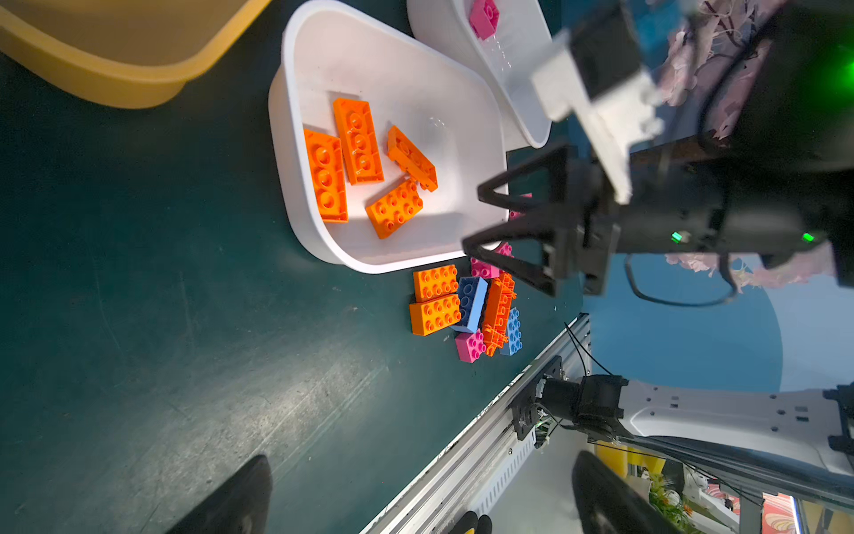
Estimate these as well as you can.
**Relative to where the hand is now, is the blue rectangular brick near (x=473, y=284) left or right?**
Pretty sure it's right.

**Relative to where the hand is now, is the white tub near (x=345, y=56) left or right?**
Pretty sure it's left.

**Relative to where the hand is now, is the yellow plastic tub near (x=93, y=41) left or right?**
Pretty sure it's left.

**Relative to where the hand is now, is the small pink brick near (x=469, y=341) left or right?**
Pretty sure it's right.

